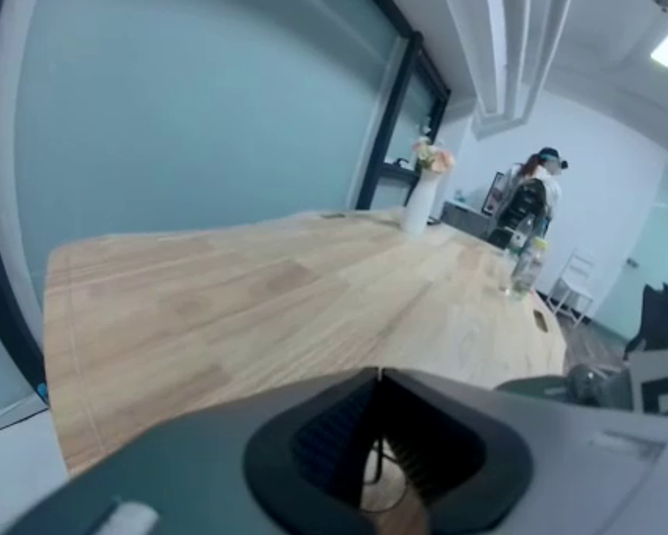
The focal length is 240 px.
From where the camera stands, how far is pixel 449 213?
248.4 cm

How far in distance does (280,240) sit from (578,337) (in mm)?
3146

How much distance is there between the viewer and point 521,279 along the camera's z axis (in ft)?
1.626

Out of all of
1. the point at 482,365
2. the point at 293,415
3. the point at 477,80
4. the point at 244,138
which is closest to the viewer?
the point at 293,415

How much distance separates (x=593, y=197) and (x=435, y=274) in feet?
10.698

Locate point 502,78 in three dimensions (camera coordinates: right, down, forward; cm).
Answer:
(140.1, -166.3, 137.4)

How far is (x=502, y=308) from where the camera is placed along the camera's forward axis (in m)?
0.449

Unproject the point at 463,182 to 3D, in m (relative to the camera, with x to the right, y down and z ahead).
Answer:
(1.672, -1.128, 2.675)

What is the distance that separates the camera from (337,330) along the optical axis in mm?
303

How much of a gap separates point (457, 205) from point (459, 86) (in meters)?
1.310

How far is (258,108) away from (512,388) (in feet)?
3.188

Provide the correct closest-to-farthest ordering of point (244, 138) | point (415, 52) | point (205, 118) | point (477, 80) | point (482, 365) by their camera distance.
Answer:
point (482, 365) < point (205, 118) < point (244, 138) < point (415, 52) < point (477, 80)

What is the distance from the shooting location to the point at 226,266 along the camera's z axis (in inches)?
14.70

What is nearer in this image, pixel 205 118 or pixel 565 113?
pixel 205 118

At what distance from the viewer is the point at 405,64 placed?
3.475 feet

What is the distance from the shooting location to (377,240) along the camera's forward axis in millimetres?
650

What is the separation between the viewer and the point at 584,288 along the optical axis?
202.9 centimetres

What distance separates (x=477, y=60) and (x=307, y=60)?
1.444m

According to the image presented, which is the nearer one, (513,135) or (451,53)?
(451,53)

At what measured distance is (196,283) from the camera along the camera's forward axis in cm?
31.9

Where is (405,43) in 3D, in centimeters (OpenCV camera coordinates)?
(36.6, -132.0, 101.1)

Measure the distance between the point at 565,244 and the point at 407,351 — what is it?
3.352 m
